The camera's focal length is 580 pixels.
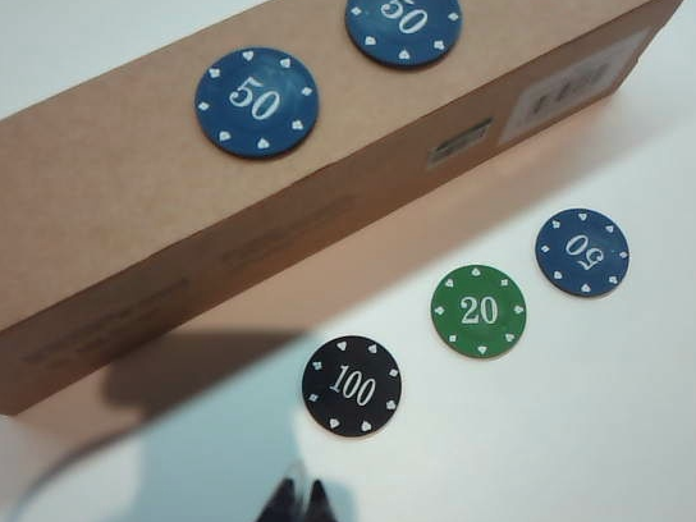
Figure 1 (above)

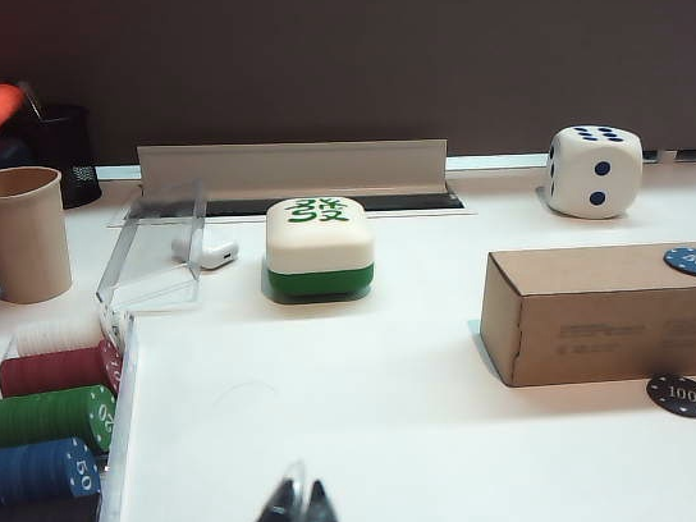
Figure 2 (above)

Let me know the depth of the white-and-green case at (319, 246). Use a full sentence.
The camera is separated from the white-and-green case at (319, 246) by 45.0 cm.

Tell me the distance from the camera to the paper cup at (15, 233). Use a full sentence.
Looking through the camera, the paper cup at (15, 233) is about 45.2 cm away.

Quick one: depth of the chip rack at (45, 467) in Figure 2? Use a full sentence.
The chip rack at (45, 467) in Figure 2 is at a depth of 26.4 cm.

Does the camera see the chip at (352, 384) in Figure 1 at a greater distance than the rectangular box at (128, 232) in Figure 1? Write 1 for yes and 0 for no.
1

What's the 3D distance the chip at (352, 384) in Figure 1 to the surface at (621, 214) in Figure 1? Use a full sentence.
A straight line from the chip at (352, 384) in Figure 1 to the surface at (621, 214) in Figure 1 would be 13.8 cm long.

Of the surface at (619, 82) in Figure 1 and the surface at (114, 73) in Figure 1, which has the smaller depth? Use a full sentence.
The nearer to the camera, of the surface at (619, 82) in Figure 1 and the surface at (114, 73) in Figure 1, is the surface at (114, 73) in Figure 1.

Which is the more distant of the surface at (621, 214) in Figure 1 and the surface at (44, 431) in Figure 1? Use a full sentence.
Of the pair the surface at (621, 214) in Figure 1 and the surface at (44, 431) in Figure 1, the one farther out is the surface at (621, 214) in Figure 1.

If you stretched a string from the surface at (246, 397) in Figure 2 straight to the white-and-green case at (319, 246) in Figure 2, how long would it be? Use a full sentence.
The distance from the surface at (246, 397) in Figure 2 to the white-and-green case at (319, 246) in Figure 2 is 13.5 cm.

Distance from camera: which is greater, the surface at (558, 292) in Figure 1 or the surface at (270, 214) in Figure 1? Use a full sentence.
From the camera's viewpoint, the farther of the surface at (558, 292) in Figure 1 and the surface at (270, 214) in Figure 1 is the surface at (558, 292) in Figure 1.

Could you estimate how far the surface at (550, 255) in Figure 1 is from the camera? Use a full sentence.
Looking through the camera, the surface at (550, 255) in Figure 1 is about 24.4 cm away.

